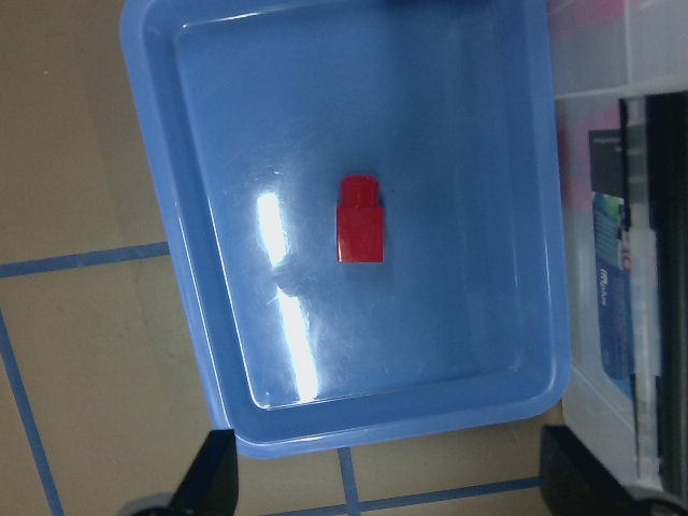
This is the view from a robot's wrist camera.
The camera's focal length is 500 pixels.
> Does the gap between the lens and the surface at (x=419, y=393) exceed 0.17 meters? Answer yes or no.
Yes
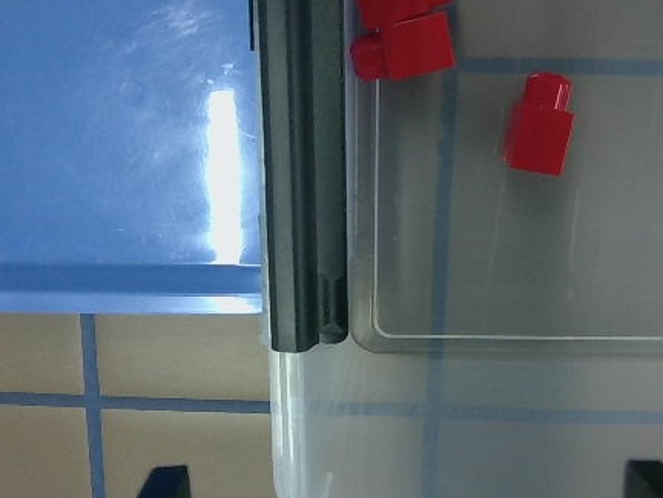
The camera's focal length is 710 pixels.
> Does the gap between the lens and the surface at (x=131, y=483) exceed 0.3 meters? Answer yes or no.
Yes
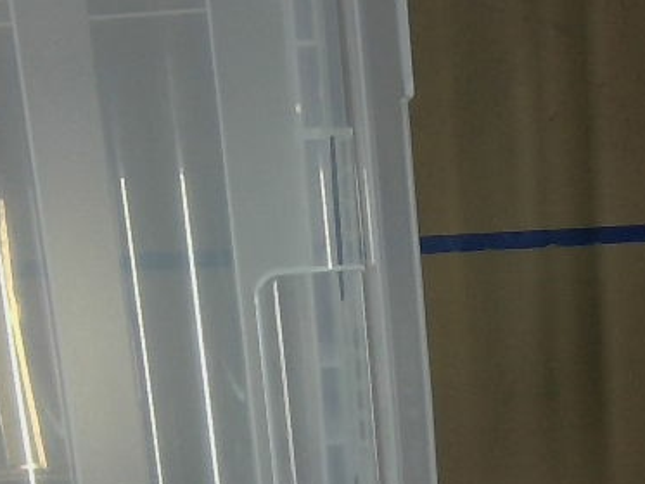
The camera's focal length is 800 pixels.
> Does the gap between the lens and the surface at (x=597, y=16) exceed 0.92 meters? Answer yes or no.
No
